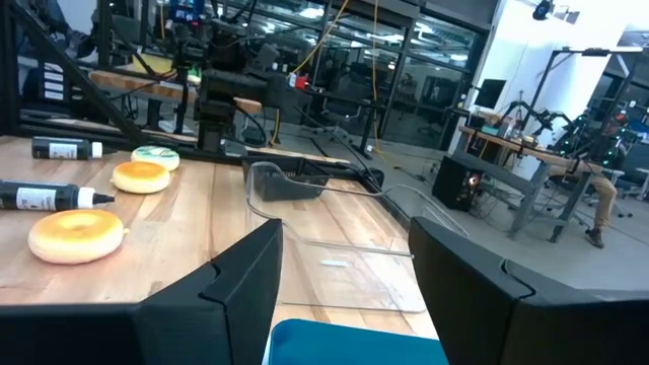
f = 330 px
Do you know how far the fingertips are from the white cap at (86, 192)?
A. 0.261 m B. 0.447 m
B.

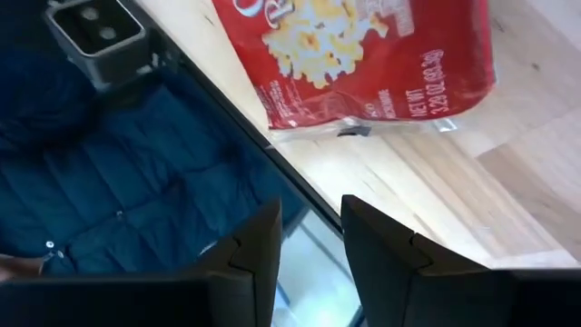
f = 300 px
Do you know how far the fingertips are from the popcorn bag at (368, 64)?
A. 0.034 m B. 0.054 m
B.

